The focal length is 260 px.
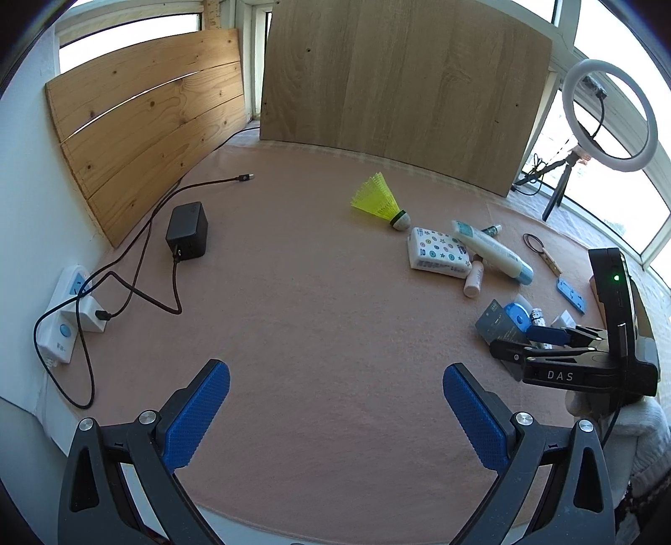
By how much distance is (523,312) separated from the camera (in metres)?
0.26

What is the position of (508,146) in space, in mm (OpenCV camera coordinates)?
(345, -279, 378)

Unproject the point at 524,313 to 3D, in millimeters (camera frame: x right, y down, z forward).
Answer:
(236, 35, 261)

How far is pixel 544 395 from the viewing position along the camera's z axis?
0.693 ft

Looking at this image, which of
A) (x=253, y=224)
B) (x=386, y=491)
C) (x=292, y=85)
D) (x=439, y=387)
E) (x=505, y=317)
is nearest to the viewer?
(x=386, y=491)

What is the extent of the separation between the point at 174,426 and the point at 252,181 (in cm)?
38.8

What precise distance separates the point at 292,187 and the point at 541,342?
1.312 ft

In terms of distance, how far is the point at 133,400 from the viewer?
172mm

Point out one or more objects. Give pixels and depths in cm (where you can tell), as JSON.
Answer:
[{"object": "large pale wood board", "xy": [402, 84], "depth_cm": 35.4}, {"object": "ring light", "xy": [607, 117]}, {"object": "knotty plank panel", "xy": [146, 138], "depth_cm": 26.0}, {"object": "white power strip", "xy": [63, 318]}, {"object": "black adapter", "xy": [187, 231], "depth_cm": 25.2}]

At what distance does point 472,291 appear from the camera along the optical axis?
27.3cm

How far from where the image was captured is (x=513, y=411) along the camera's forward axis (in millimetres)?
202

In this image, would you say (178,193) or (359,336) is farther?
(178,193)

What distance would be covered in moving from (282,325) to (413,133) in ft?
1.39

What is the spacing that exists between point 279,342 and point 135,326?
0.17 m

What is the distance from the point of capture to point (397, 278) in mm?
288

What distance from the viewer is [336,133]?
0.45 metres

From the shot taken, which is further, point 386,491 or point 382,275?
point 382,275

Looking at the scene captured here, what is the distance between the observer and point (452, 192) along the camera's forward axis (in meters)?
0.42
